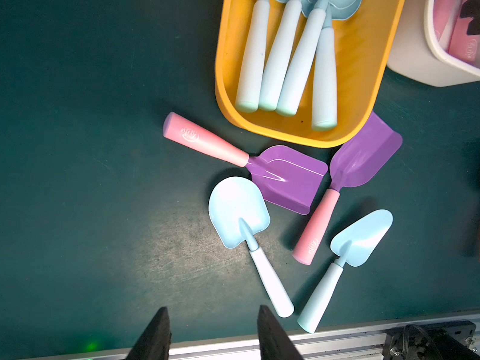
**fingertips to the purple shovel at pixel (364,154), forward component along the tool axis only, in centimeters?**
20.7 centimeters along the approach axis.

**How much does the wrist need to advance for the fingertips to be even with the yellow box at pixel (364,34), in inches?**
7.8 inches or so.

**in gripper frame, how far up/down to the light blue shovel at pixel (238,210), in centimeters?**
Move the gripper 5.4 centimeters down.

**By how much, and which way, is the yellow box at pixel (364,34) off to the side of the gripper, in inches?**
Something like 6.3 inches to the right.

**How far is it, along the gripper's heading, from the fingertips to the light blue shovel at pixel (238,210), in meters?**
0.161 meters more.

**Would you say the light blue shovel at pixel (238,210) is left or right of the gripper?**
I'd say right.

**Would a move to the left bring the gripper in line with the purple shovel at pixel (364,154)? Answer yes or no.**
No

